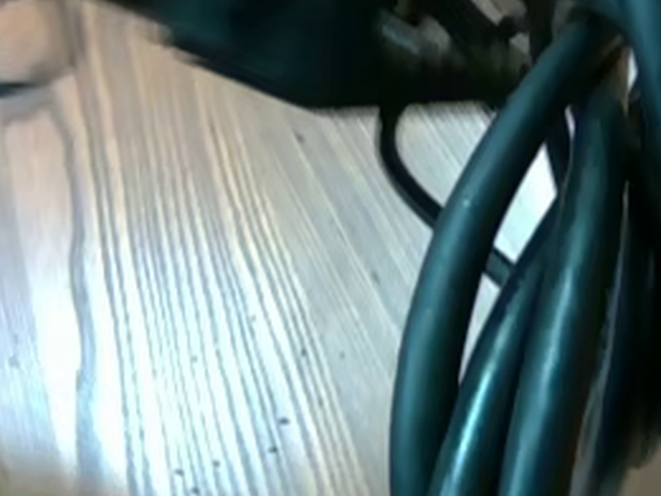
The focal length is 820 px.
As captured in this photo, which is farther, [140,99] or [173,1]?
[140,99]

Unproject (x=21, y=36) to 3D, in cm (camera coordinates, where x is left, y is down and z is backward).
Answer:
(20.8, -14.6, -60.9)

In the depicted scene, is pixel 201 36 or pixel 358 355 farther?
pixel 358 355

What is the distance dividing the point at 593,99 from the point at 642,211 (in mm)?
12

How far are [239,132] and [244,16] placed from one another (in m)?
0.320

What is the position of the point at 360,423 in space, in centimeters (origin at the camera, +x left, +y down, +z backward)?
(-1.5, 7.9, -37.2)

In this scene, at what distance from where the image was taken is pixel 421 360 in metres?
0.072

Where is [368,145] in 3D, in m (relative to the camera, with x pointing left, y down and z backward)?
(-0.022, -0.054, -0.436)

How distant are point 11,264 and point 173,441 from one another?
0.172 metres

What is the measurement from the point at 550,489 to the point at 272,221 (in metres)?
0.384

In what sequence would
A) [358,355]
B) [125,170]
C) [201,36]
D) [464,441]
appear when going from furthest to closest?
[125,170] > [358,355] > [201,36] > [464,441]

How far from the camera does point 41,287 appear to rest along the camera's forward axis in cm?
49.7

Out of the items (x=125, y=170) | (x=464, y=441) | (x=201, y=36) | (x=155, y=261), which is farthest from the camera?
(x=125, y=170)

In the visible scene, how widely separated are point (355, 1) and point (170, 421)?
30.1 centimetres

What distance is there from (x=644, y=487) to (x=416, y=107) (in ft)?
0.678

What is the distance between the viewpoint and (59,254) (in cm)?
50.2

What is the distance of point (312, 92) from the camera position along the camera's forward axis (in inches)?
6.48

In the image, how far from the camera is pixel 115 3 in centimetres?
18.6

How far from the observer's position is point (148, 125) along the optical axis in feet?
1.689

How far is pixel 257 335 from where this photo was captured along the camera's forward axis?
0.417 m

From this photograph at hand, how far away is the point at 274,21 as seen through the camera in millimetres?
162

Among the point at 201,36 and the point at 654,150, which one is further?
the point at 201,36

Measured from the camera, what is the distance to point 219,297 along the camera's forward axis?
0.438 meters
